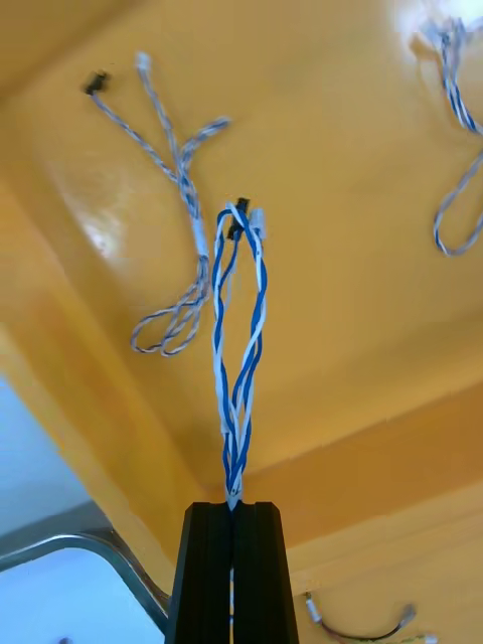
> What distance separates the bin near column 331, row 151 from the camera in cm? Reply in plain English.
It's about 20.4 centimetres away.
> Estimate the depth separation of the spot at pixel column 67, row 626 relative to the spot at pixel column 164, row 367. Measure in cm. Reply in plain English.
That's about 7.5 centimetres.
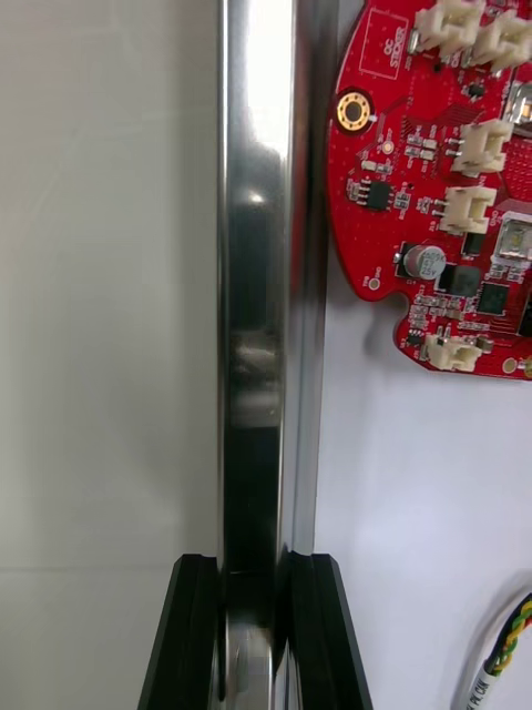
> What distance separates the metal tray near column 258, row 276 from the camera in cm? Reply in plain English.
It's about 7.0 centimetres away.
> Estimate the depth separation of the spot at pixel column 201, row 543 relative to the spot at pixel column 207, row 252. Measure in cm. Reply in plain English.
That's about 2.0 centimetres.
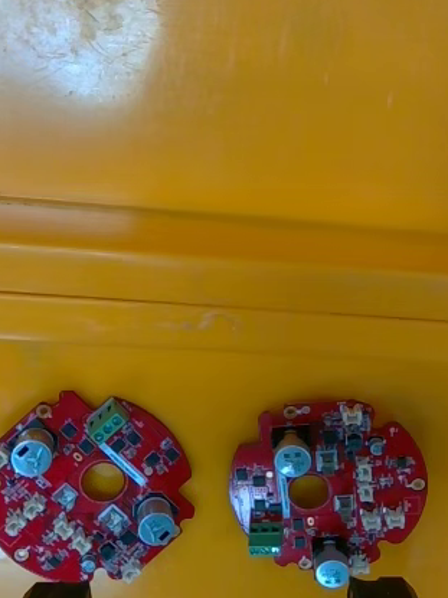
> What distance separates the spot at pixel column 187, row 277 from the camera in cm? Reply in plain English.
It's about 17.3 centimetres away.
